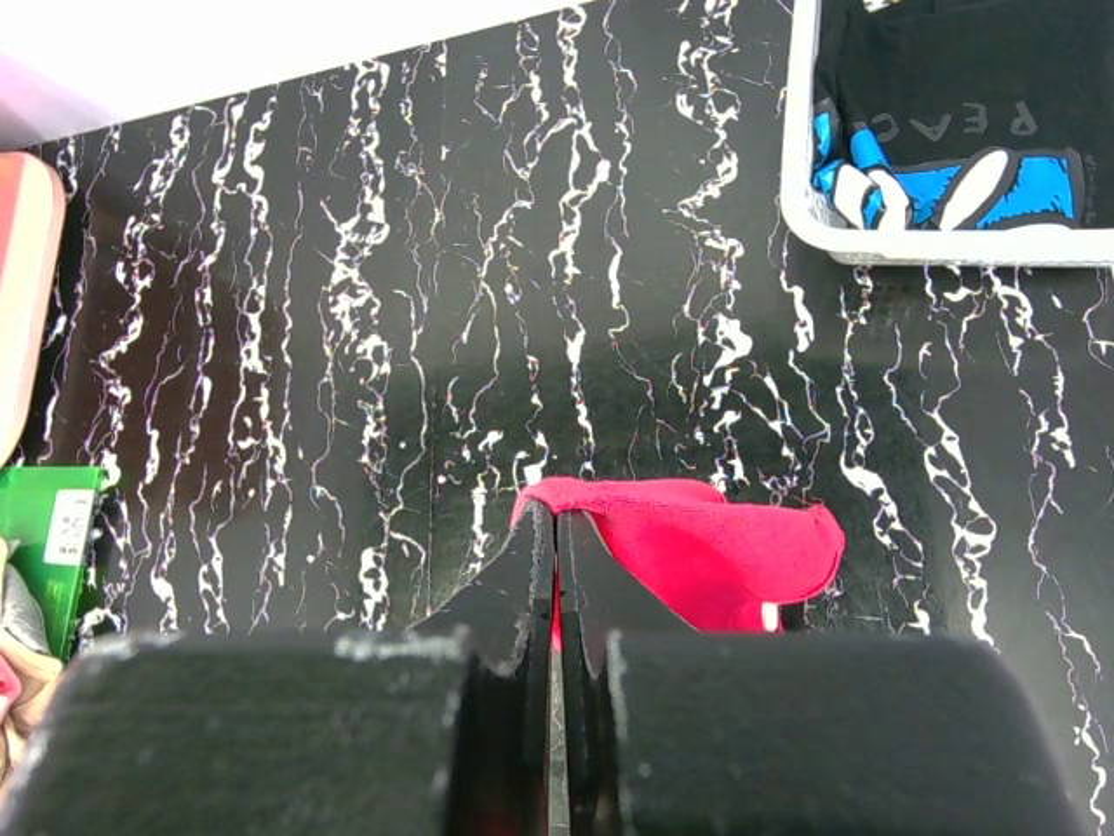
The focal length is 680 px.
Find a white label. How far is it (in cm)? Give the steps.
Location: (72, 518)
Edge pixels: (62, 564), (76, 491)
Size in the image = √((76 - 62)² + (564 - 491)²) = 74 px
Real size ≈ 7.0 cm
Distance = focal length × real size / size in the image = 680 × 7.0 / 74 = 64.3 cm
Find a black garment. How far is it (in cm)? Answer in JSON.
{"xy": [977, 103], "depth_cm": 48.6}
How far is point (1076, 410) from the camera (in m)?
0.451
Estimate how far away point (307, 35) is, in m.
0.667
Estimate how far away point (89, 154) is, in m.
0.780
